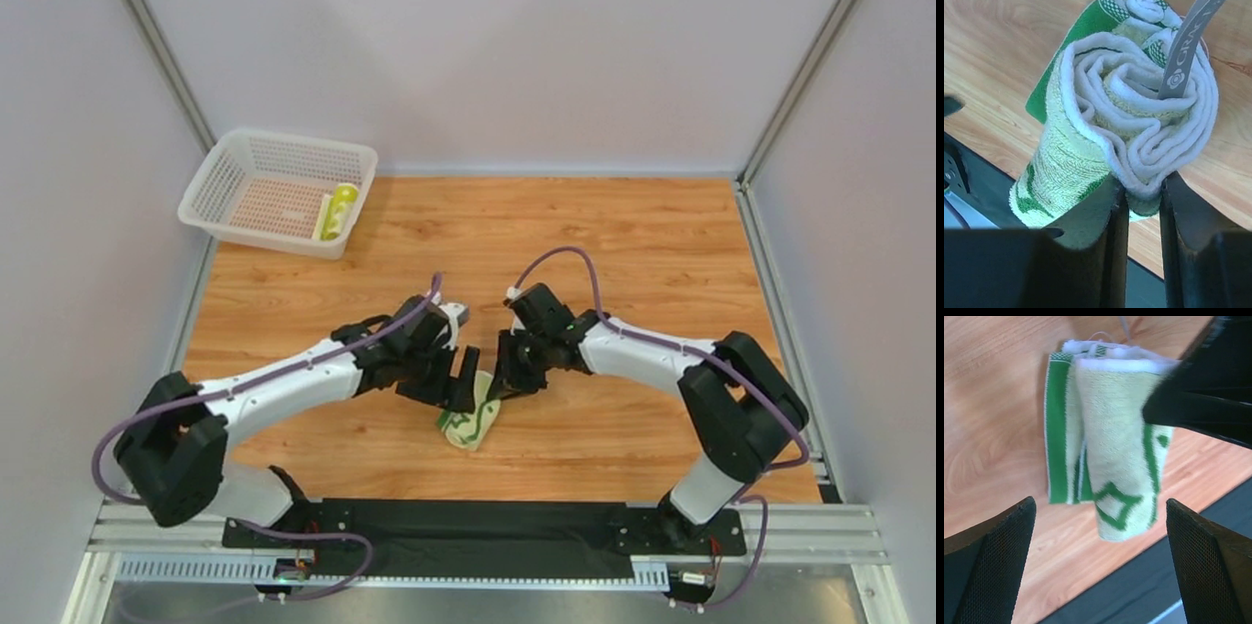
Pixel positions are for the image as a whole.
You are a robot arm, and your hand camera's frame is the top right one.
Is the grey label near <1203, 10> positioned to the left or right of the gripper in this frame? My answer: right.
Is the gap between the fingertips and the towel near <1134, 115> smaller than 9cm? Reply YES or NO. YES
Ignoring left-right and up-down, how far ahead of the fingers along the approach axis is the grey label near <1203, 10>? About 3.0cm along the axis.
